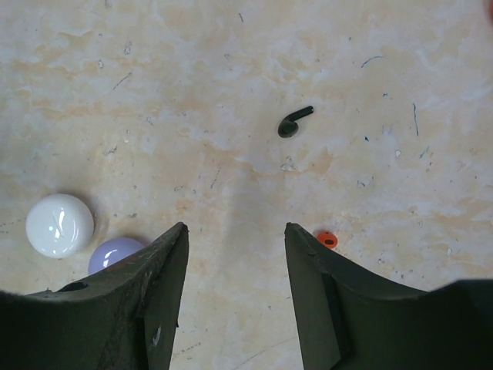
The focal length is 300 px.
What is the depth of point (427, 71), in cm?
22.3
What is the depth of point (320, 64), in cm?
22.7
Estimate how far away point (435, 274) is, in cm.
22.9
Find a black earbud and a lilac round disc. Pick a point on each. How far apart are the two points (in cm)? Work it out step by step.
Black earbud: at (288, 126), depth: about 21.9 cm
Lilac round disc: at (115, 250), depth: about 22.3 cm
Gap in the image plane: about 15.6 cm
Depth gap = 22.3 - 21.9 = 0.4 cm
Straight-line distance = sqrt(gap in the image plane^2 + depth gap^2) = sqrt(15.6^2 + 0.4^2) = 15.6 cm
